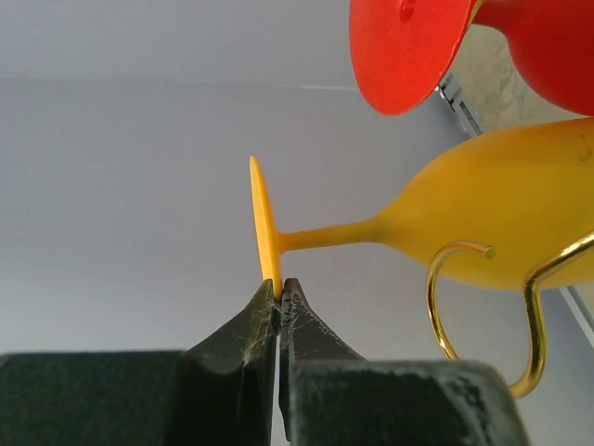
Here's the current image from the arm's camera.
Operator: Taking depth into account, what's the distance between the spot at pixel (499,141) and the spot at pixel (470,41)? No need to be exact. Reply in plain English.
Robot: Somewhere around 0.42 metres.
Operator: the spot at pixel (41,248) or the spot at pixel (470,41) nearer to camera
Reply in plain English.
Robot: the spot at pixel (41,248)
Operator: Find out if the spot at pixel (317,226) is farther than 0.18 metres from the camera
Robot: Yes
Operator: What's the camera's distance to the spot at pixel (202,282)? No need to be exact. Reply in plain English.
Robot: About 0.36 metres.
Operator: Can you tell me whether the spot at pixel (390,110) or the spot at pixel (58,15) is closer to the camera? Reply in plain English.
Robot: The spot at pixel (390,110) is closest.
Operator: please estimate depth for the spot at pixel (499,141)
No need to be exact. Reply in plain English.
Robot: It's about 0.15 metres away.
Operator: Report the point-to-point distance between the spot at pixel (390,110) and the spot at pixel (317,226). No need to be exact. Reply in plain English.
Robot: Around 0.28 metres, point to point.
